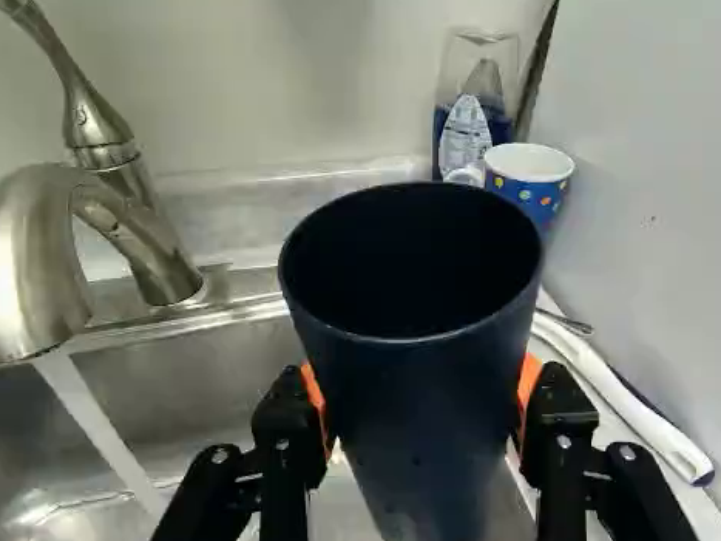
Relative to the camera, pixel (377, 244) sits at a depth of 129 millimeters.
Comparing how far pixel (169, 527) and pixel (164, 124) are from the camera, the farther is pixel (164, 124).
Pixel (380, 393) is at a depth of 86 millimeters.
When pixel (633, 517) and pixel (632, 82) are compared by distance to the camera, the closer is pixel (633, 517).
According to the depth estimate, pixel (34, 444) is 441 millimeters from the camera.
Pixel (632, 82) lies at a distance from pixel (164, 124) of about 448 millimeters.
